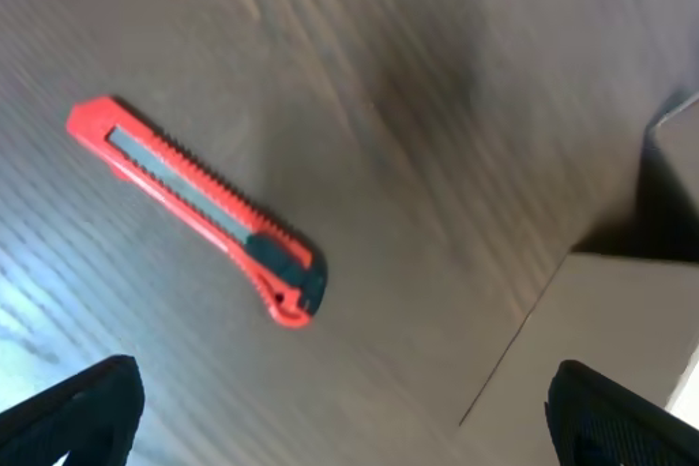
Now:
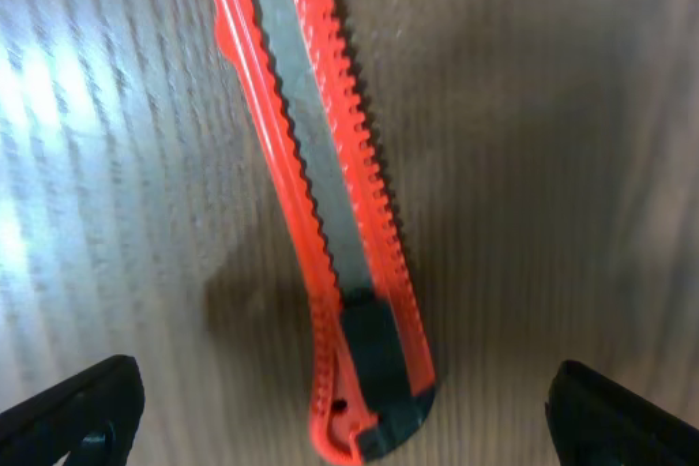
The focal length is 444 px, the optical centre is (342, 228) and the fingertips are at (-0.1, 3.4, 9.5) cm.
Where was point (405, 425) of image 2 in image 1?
[315, 286]
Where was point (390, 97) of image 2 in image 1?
[203, 149]
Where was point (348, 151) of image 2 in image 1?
[198, 182]
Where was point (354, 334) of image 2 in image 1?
[256, 256]
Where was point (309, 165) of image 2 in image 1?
[187, 198]
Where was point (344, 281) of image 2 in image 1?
[237, 237]
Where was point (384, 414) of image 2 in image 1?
[302, 285]
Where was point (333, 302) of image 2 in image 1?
[239, 249]
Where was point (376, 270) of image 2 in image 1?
[247, 223]
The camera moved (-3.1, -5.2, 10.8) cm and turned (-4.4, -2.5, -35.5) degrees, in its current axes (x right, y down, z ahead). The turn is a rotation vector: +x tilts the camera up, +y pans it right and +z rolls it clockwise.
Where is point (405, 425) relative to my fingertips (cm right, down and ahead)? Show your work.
Same point in image 1: (315, 286)
Lens distortion: small
Without the rotation = (315, 286) rotated by (4.4, 2.5, 35.5) degrees = (315, 233)
Parallax in y = 233 - 425 = -192 px
Pixels from centre = 233 - 228 = 5 px
Depth = (focal length * move down - pixels from centre * move ahead) / parallax = (444 * (-5.2) - 5 * 10.8) / (-192) = (-2308.8 - 54) / (-192) = -2362.8 / (-192) = 12.3 cm
Right of the camera = (x - centre x) * depth / focal length = (405 - 342) * 12.3 / 444 = 1.7 cm
Down from the camera = (y - centre y) * depth / focal length = (425 - 228) * 12.3 / 444 = 5.5 cm
Offset = (right, down, depth) - fingertips = (1.7, 5.5, 12.3) - (-0.1, 3.4, 9.5) = (1.8, 2.1, 2.8) cm
Between the fingers? no
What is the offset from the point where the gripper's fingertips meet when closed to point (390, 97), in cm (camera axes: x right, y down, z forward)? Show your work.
Same point in image 1: (203, 149)
Lens distortion: small
Without the rotation = (203, 149) rotated by (4.4, 2.5, 35.5) degrees = (302, 55)
Parallax in x = 302 - 390 = -88 px
Pixels from centre = 302 - 342 = -40 px
Depth = (focal length * move right - pixels from centre * move ahead) / parallax = (444 * (-3.1) - (-40) * 10.8) / (-88) = (-1376.4 - (-432)) / (-88) = -944.4 / (-88) = 10.7 cm
Right of the camera = (x - centre x) * depth / focal length = (390 - 342) * 10.7 / 444 = 1.2 cm
Down from the camera = (y - centre y) * depth / focal length = (97 - 228) * 10.7 / 444 = -3.2 cm
Offset = (right, down, depth) - fingertips = (1.2, -3.2, 10.7) - (-0.1, 3.4, 9.5) = (1.3, -6.6, 1.2) cm
Between the fingers? no
